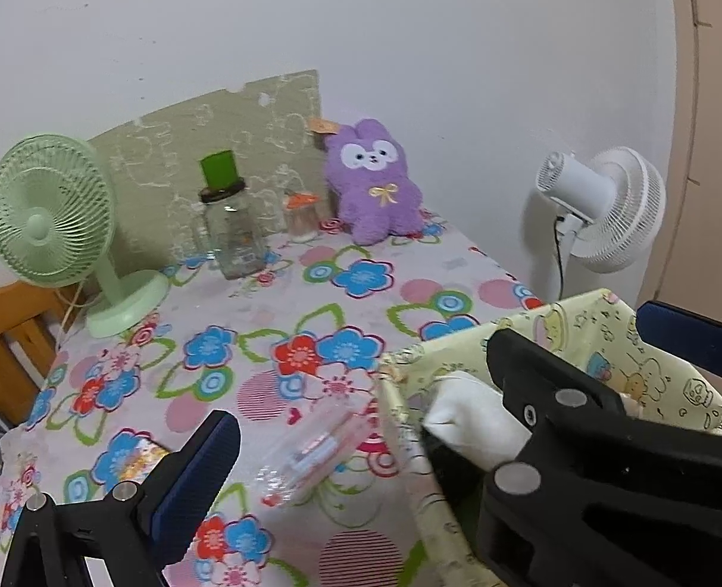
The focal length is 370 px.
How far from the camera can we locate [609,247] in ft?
1.936

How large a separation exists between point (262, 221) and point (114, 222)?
293 millimetres

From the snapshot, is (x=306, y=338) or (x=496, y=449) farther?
(x=306, y=338)

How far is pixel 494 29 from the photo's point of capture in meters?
0.561

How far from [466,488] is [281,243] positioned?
20.73 inches

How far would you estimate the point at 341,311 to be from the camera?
17.14 inches

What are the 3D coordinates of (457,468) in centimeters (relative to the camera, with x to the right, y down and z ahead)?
(5.0, 9.3, 17.4)

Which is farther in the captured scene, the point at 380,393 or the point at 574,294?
the point at 574,294

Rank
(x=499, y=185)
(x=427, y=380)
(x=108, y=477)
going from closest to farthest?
(x=427, y=380) < (x=108, y=477) < (x=499, y=185)

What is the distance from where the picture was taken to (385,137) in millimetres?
587

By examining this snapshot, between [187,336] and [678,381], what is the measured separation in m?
0.514

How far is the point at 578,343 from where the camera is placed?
255 mm

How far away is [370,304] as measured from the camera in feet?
1.442

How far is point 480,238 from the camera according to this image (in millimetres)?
810

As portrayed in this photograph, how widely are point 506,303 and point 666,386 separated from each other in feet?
0.756

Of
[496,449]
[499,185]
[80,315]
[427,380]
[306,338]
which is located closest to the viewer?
[496,449]

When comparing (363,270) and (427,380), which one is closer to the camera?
(427,380)

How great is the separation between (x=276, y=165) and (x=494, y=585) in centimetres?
64.5

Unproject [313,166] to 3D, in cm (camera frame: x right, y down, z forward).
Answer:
(-8.7, -22.8, 63.3)

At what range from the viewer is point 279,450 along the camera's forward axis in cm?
27.5

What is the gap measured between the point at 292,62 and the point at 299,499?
617mm

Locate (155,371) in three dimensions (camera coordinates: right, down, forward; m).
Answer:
(-0.253, 0.092, 0.390)

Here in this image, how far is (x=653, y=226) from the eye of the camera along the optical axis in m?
0.520
